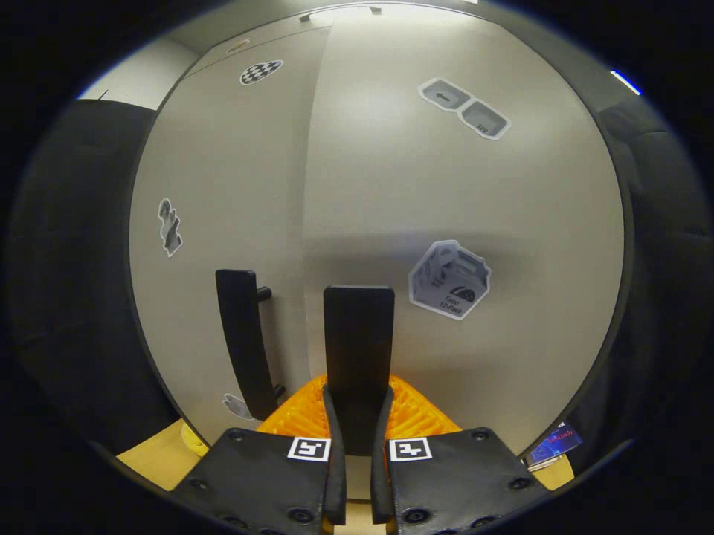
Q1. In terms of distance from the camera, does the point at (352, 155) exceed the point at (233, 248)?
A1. No.

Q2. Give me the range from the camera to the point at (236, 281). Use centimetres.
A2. 13.4 cm.

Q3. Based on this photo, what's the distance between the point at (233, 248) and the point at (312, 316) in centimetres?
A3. 9.3 cm.

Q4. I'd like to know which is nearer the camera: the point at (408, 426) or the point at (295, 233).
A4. The point at (408, 426).

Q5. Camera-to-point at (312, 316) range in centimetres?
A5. 14.7 cm.

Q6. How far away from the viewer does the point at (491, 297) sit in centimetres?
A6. 12.7 cm.

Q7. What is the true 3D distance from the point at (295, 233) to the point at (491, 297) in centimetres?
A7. 13.3 cm.

